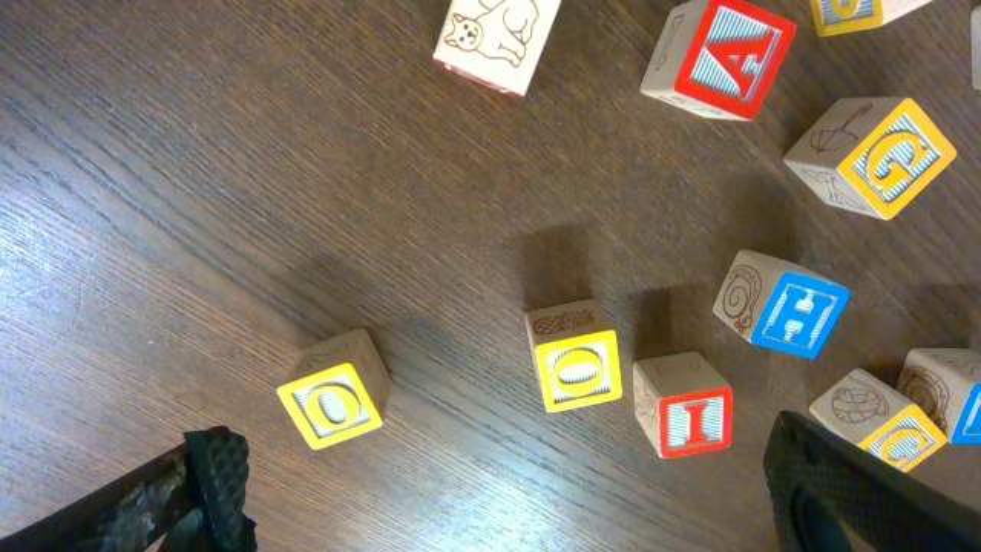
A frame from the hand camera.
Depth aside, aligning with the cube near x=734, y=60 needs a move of 8 centimeters right and 7 centimeters up.
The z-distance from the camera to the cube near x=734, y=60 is 15 centimeters.
